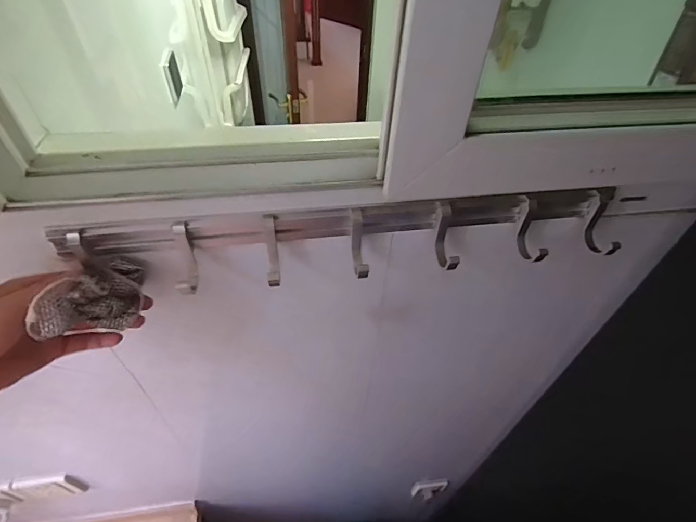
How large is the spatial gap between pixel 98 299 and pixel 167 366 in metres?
0.213

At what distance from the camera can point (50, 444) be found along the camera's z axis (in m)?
0.855

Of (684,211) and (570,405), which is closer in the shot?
(684,211)

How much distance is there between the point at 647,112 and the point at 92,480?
3.815ft

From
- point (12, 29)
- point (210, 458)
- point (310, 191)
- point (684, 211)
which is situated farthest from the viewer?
point (12, 29)

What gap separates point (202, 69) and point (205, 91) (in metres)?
0.074

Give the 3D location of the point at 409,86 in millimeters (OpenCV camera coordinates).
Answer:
(40, -115, 267)

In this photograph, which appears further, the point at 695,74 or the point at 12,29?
the point at 12,29

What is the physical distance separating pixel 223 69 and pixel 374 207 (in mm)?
1388

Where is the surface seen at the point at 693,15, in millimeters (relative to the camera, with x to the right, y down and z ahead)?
(352, -251, 416)

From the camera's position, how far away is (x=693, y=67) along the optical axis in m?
0.414

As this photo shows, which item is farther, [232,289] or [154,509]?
[154,509]

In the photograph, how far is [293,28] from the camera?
5.648 feet

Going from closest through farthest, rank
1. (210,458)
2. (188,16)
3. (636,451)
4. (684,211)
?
(684,211)
(636,451)
(210,458)
(188,16)

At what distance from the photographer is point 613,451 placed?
572 mm

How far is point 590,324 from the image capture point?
56.5 cm

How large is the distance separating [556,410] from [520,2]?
2.342 metres

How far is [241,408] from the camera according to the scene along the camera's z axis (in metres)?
1.028

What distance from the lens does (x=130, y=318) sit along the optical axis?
13.79 inches

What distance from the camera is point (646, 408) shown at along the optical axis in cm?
47.9

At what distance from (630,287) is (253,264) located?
44.4 centimetres

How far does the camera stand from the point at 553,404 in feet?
2.261

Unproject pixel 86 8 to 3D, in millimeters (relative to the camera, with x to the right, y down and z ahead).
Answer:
(-1112, -1075, 1734)
